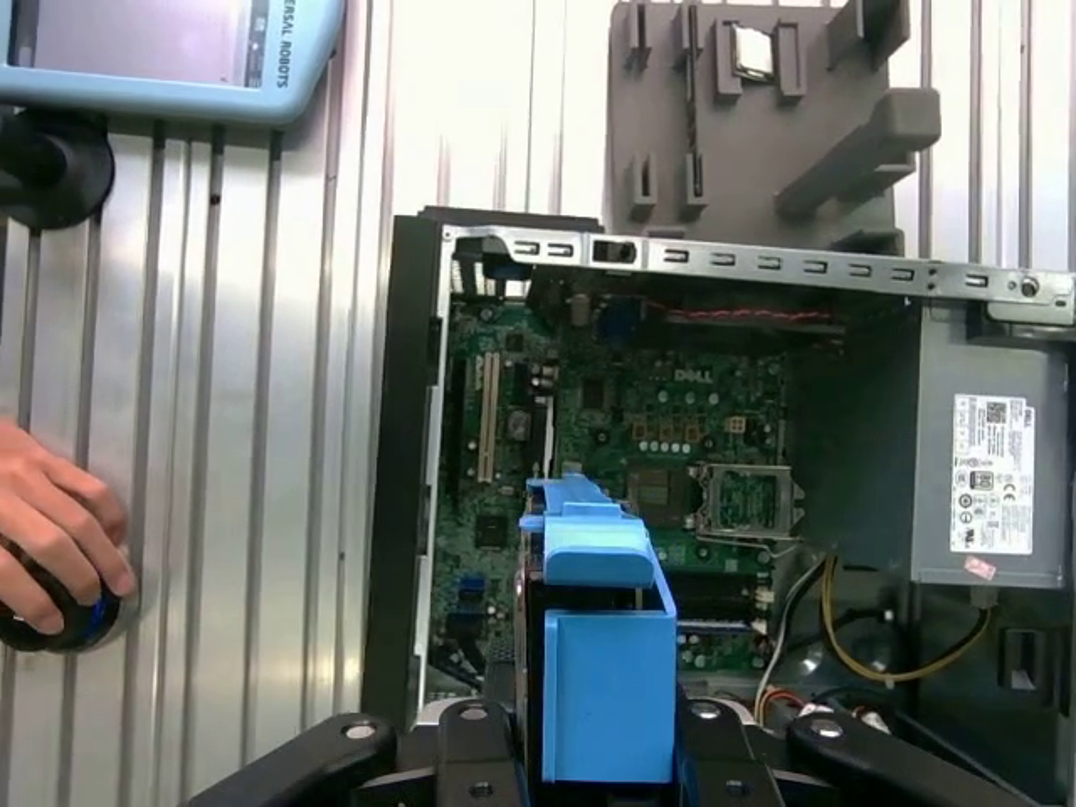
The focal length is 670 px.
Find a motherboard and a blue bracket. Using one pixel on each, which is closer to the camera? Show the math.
Motherboard: pixel (678, 429), depth ~ 46.0 cm
Blue bracket: pixel (611, 659), depth ~ 10.8 cm
Compare the depths: 10.8 < 46.0
Closer: blue bracket
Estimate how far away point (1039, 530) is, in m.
0.33
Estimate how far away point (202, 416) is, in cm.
46.0
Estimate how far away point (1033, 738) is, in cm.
35.9
